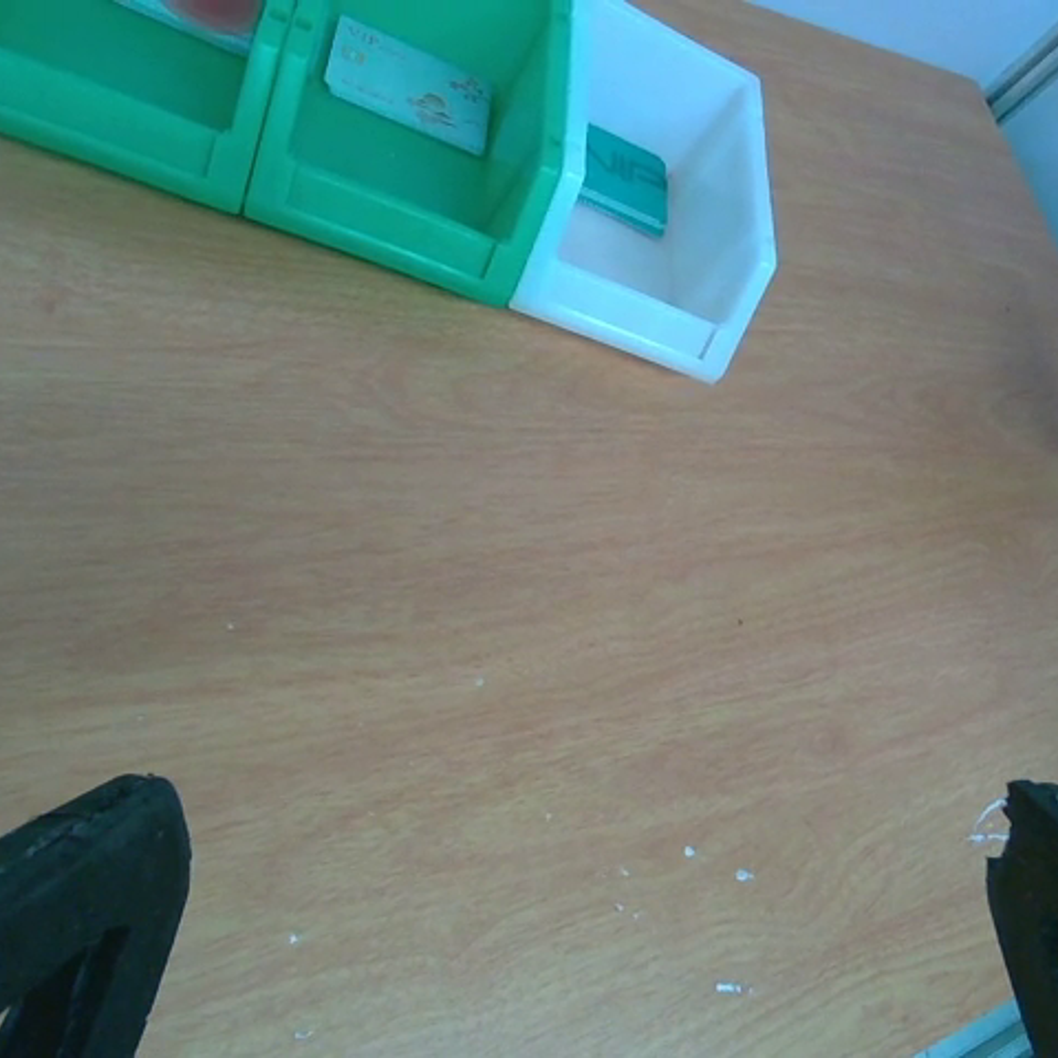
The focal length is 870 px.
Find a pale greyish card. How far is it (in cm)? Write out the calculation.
Location: (404, 84)
Edges: (331, 52), (488, 122)
Span in pixels = √((488 - 331)² + (122 - 52)²) = 172 px
Real span ≈ 8.8 cm
Distance from the camera = focal length × real span / span in pixels = 870 × 8.8 / 172 = 44.5 cm
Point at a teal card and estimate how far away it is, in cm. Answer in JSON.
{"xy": [629, 177], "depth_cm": 52.1}
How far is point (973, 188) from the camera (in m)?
0.74
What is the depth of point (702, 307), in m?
0.47
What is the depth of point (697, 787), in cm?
38.6
